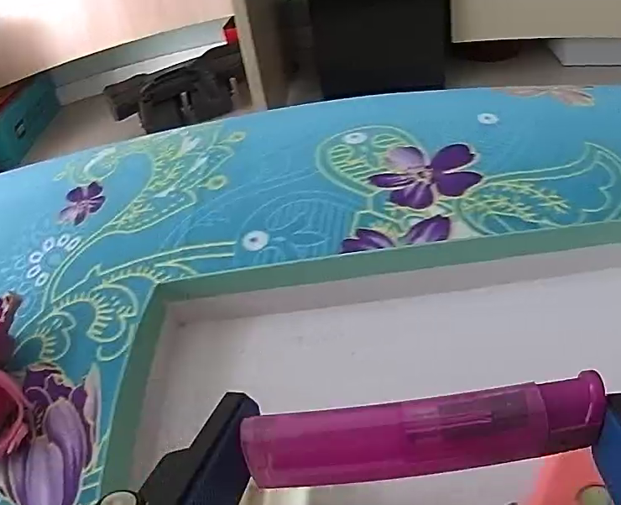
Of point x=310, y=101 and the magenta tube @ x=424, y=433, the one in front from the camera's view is the magenta tube @ x=424, y=433.
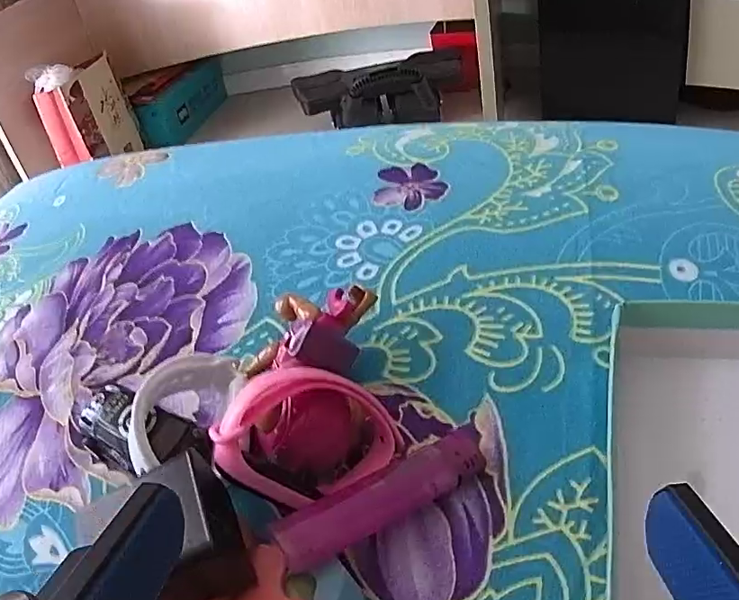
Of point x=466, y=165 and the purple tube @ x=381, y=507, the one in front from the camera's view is the purple tube @ x=381, y=507.
